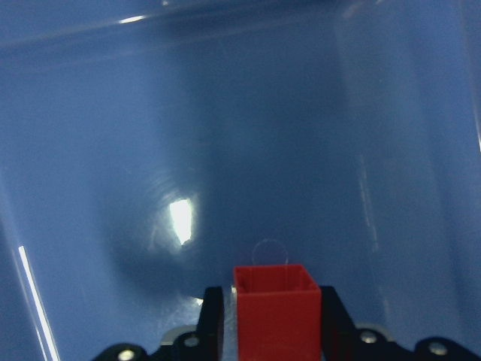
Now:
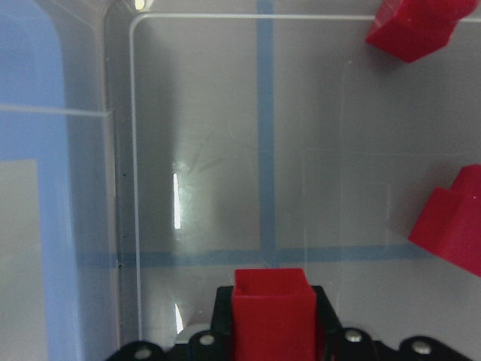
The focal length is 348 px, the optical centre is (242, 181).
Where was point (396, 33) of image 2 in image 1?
out of view
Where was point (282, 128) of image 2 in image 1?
out of view
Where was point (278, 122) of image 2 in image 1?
out of view
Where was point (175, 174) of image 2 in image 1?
out of view
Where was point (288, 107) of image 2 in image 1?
out of view
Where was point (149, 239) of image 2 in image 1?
out of view
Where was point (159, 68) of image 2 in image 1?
out of view
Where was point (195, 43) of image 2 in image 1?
out of view
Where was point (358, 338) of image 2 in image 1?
on the gripper
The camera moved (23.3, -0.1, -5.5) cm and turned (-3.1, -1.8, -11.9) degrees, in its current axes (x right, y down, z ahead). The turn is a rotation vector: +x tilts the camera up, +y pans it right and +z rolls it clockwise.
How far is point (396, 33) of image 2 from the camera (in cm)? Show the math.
Match in image 1: out of view, so can't triangulate
Depth: about 18.2 cm
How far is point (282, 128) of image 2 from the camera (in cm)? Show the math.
Match in image 1: out of view, so can't triangulate
Depth: about 21.3 cm
